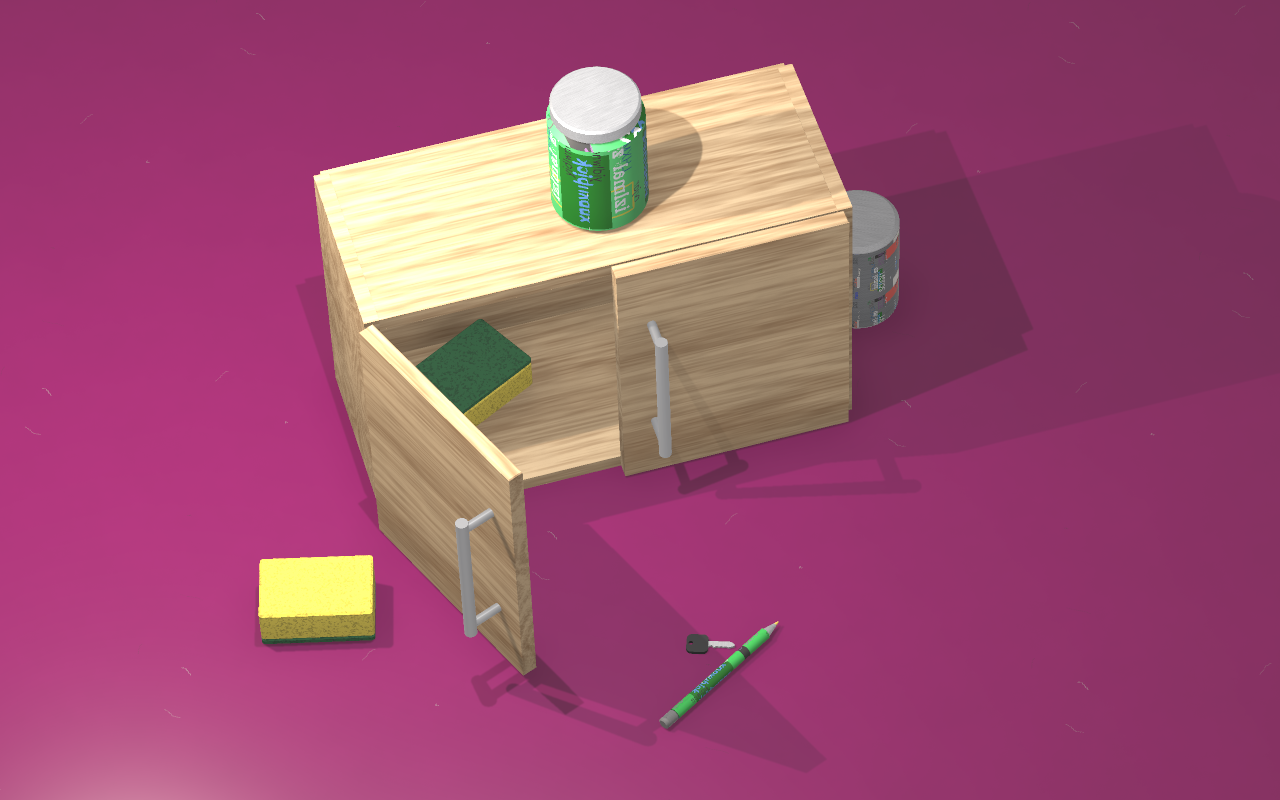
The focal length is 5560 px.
distance from the surface at (318, 618) to the surface at (1016, 306) is roughly 0.71 m
The depth of the sponge near (317, 599) is 4.72 m.
The sponge near (317, 599) and the surface at (823, 174) are 0.56 m apart.
In this image, the depth of the surface at (386, 519) is roughly 4.78 m.
From the viewpoint of this photo, the surface at (1016, 306) is 4.95 m away.
From the viewpoint of this photo, the pen near (717, 676) is 4.69 m away.
The estimated distance from the pen near (717, 676) to the surface at (505, 601) is 0.19 m.
